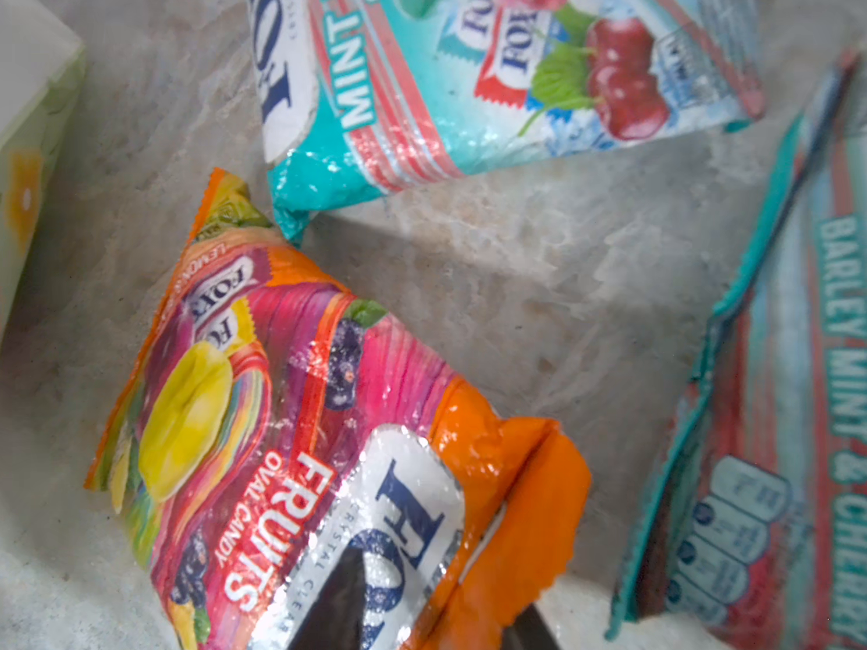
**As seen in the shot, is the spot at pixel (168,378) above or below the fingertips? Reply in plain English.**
The spot at pixel (168,378) appears above the fingertips in the shot.

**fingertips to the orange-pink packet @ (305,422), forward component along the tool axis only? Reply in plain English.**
That'd be 1.7 centimeters.

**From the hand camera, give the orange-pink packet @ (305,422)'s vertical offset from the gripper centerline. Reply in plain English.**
Go 2.8 centimeters up.

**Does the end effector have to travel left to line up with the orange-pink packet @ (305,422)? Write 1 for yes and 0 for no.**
1

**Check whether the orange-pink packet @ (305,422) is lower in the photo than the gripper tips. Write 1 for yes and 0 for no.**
0.

